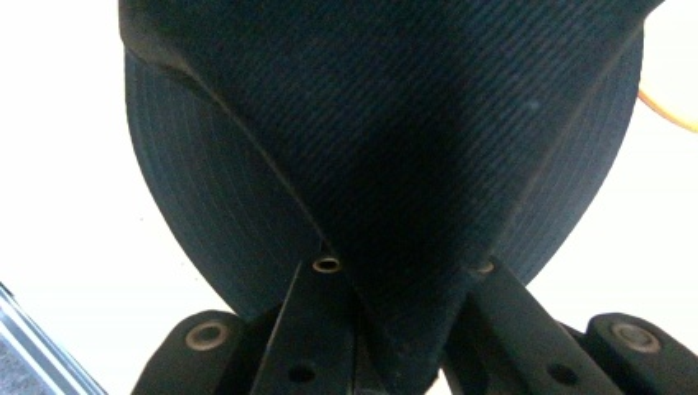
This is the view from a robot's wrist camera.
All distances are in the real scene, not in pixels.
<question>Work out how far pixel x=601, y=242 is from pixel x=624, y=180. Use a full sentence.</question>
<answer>A string stretched from pixel x=601, y=242 to pixel x=624, y=180 would measure 0.034 metres.</answer>
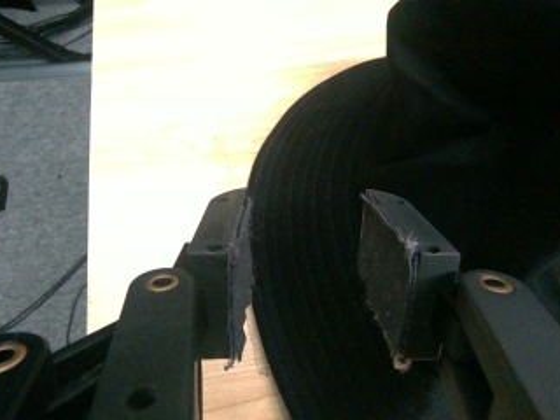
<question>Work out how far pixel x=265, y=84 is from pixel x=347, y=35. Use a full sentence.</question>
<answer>A string stretched from pixel x=265, y=84 to pixel x=347, y=35 would measure 0.093 metres.</answer>
